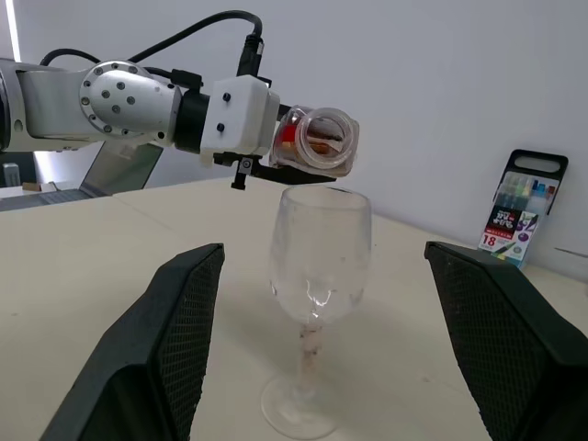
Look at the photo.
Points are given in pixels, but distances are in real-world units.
range the point at (157, 228) to the point at (253, 47) - 410 mm
the point at (185, 91) depth estimate - 268 mm
distance camera to the point at (317, 314) - 218 mm
